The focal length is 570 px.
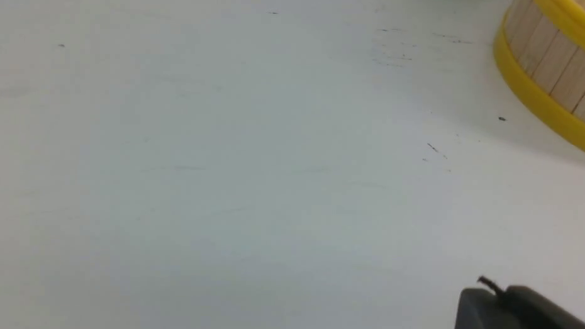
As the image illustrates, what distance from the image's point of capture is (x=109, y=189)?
254 mm

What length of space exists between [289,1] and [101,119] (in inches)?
7.02

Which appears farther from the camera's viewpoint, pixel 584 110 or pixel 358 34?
pixel 358 34

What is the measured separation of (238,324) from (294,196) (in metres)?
0.075

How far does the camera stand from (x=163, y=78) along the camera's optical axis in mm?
318

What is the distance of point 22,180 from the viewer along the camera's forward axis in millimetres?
248

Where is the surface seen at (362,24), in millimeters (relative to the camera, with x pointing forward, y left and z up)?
(401, -48, 97)

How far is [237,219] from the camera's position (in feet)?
0.840

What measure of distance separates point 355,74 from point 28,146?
19.2 cm

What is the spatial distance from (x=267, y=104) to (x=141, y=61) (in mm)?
77

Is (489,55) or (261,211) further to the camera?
(489,55)

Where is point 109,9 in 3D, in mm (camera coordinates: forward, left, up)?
(358, 115, 97)

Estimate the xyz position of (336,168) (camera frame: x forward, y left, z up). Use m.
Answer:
(0.292, -0.022, -0.002)

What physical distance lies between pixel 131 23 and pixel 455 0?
0.820 ft

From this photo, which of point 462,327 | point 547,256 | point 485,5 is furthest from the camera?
point 485,5

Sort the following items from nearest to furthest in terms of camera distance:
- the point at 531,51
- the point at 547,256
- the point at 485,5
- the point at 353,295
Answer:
the point at 353,295 < the point at 547,256 < the point at 531,51 < the point at 485,5

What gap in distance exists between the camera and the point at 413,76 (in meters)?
0.366

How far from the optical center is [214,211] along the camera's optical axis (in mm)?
256

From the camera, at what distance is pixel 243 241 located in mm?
248

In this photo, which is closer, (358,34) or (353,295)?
(353,295)

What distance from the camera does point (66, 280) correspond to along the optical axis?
21.8cm

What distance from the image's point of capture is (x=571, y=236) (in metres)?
0.289

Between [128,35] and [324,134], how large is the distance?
0.442 ft
